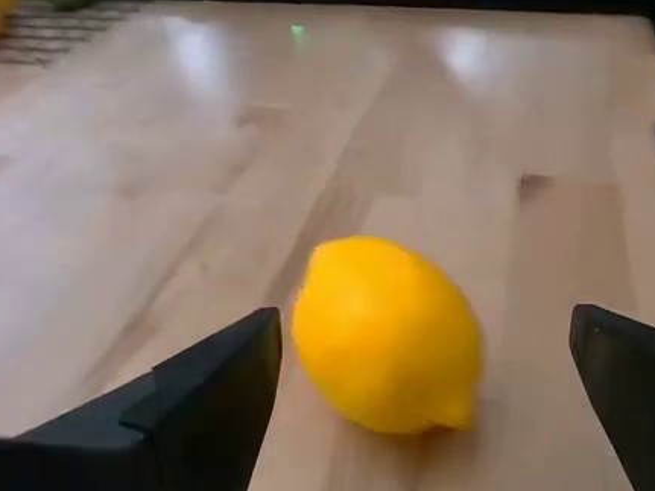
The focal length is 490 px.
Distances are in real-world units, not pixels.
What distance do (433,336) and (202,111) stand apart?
26.0 centimetres

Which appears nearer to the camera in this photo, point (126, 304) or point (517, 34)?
point (126, 304)

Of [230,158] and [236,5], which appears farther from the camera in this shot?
[236,5]

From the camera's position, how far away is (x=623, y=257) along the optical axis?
0.655ft

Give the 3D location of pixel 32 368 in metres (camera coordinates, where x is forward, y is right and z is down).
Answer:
(0.190, -0.107, 0.045)

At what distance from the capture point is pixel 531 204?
0.764ft

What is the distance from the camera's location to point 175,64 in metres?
0.402

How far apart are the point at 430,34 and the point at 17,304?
0.357 meters

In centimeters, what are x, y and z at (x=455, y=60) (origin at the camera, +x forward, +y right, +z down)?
(36.9, 9.8, -14.2)

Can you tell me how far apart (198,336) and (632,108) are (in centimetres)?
29.0

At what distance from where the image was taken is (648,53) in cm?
35.7

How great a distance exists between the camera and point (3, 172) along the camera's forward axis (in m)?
0.299

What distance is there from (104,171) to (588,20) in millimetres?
412

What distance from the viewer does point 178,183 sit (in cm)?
27.4

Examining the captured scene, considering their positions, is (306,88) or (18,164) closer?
(18,164)

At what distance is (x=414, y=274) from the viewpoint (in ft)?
0.463

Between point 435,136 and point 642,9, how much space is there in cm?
26.6

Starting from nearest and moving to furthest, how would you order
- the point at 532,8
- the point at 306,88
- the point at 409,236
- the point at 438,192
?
1. the point at 409,236
2. the point at 438,192
3. the point at 306,88
4. the point at 532,8

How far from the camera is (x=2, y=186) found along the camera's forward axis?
0.942 feet

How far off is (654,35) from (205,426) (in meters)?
0.468

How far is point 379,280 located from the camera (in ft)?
0.456

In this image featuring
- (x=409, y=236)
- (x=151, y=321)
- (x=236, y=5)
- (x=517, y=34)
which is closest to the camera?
(x=151, y=321)

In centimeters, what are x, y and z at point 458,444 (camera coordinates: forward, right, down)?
(14.9, 4.1, 6.2)
